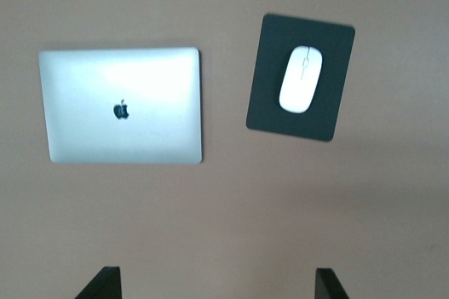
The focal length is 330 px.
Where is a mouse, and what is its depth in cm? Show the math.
Position in the image: (302, 69)
Edges: (292, 111), (309, 47)
Apparent size = √((309 − 292)² + (111 − 47)²) = 66 px
Actual size ≈ 11.3 cm
Depth = focal length × actual size ÷ apparent size = 330 × 11.3 ÷ 66 = 56.5 cm
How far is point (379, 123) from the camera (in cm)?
60.7
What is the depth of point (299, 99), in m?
0.585
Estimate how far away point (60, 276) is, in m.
0.706
